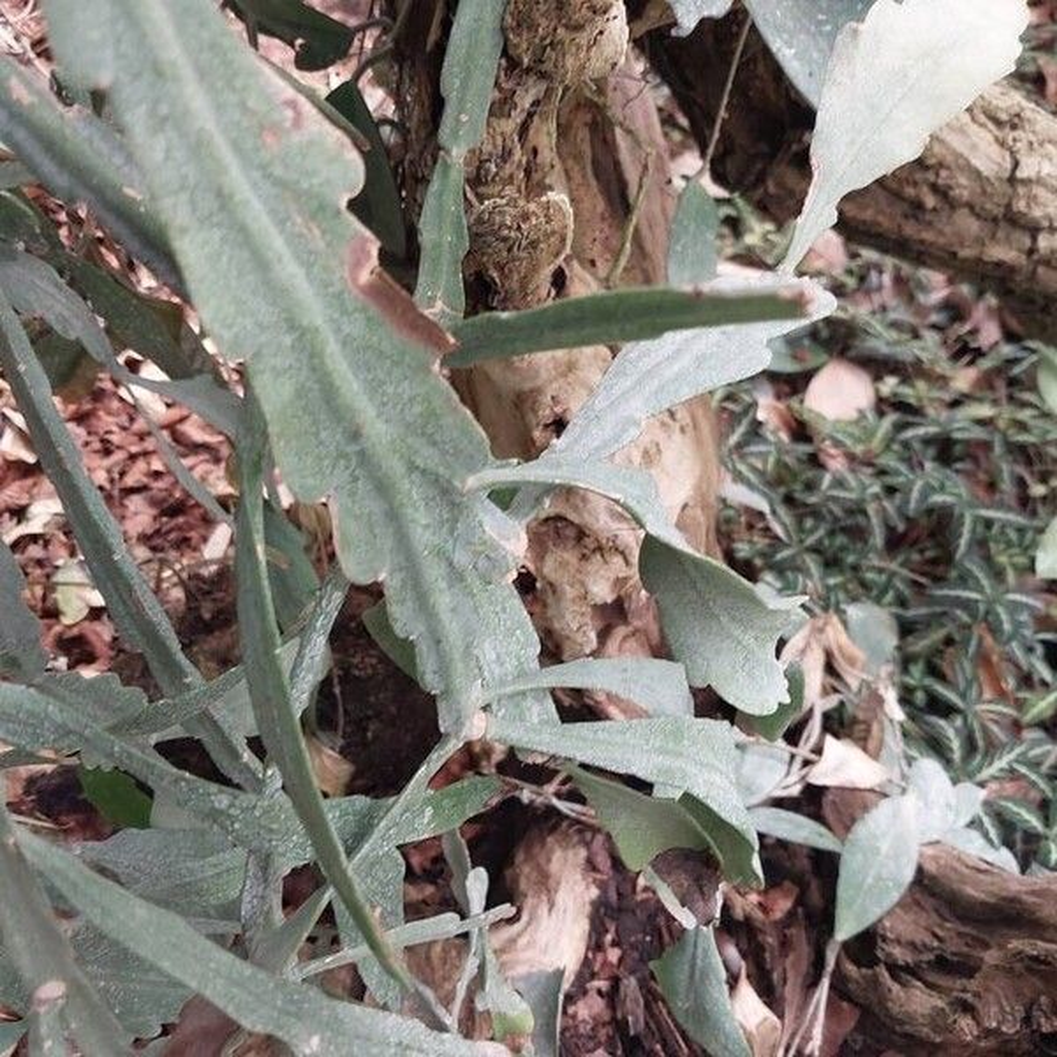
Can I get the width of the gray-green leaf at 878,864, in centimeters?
The gray-green leaf at 878,864 is roughly 4.0cm across.
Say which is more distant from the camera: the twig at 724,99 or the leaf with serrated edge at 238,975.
Between the twig at 724,99 and the leaf with serrated edge at 238,975, the object deeper in the scene is the twig.
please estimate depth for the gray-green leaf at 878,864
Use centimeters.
The distance between the lens and the gray-green leaf at 878,864 is 90.2cm.
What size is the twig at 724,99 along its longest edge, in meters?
The true length of the twig at 724,99, not its pixel size, is 0.091m.
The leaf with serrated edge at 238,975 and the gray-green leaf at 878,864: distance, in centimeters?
A string stretched from the leaf with serrated edge at 238,975 to the gray-green leaf at 878,864 would measure 44.0cm.
